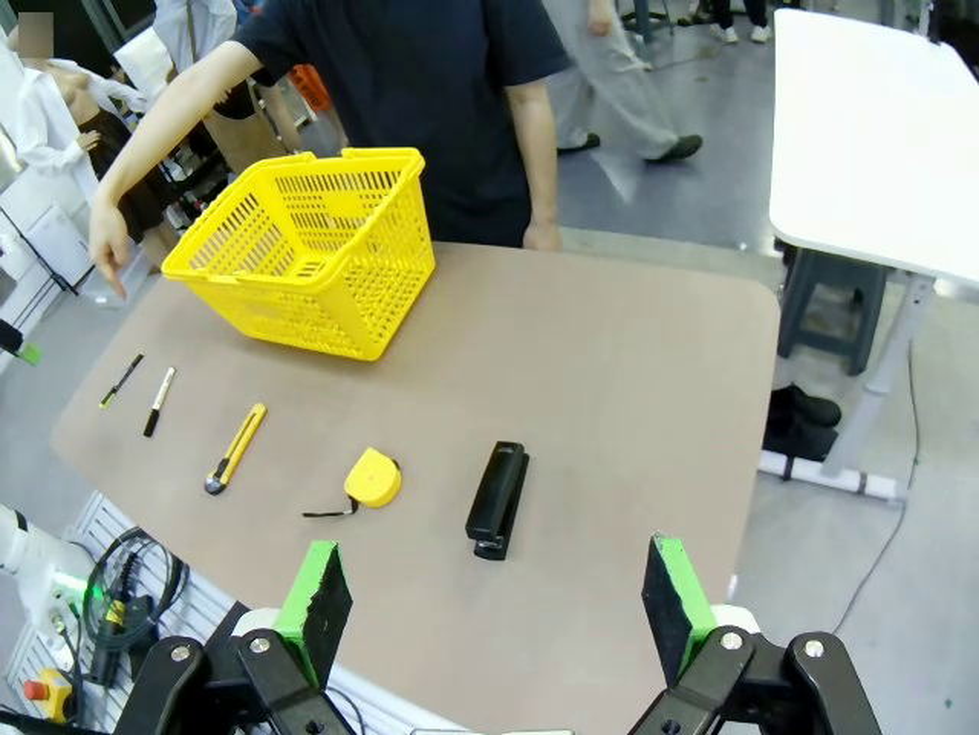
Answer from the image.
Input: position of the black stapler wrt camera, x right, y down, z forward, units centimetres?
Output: (0.7, 10.8, 52.8)
